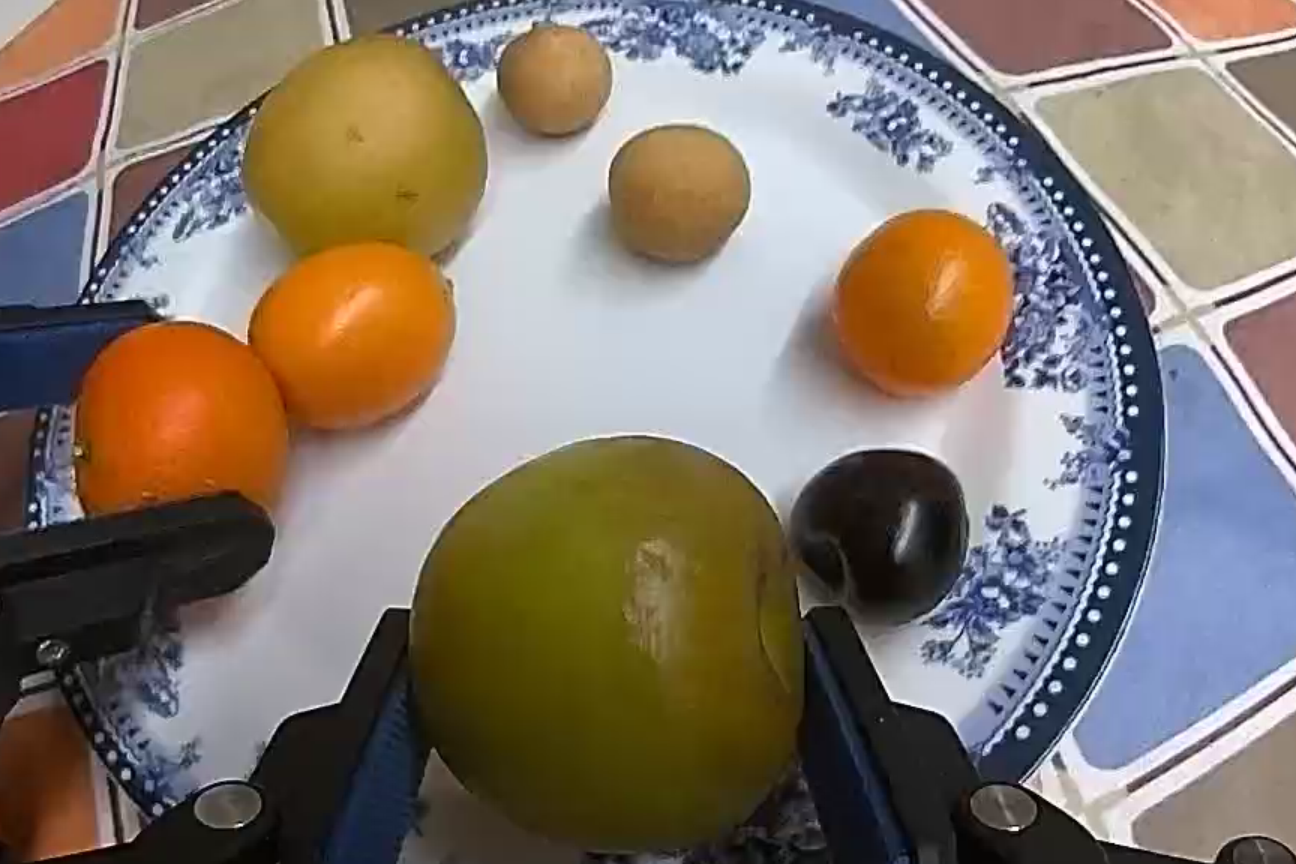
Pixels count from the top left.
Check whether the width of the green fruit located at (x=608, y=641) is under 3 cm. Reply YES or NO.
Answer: NO
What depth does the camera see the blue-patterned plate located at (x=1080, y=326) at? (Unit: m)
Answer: 0.153 m
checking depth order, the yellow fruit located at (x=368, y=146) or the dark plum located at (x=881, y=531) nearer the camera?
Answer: the dark plum
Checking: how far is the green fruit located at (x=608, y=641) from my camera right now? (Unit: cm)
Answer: 8.7 cm
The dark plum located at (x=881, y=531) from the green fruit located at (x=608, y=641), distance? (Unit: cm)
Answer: 5.4 cm
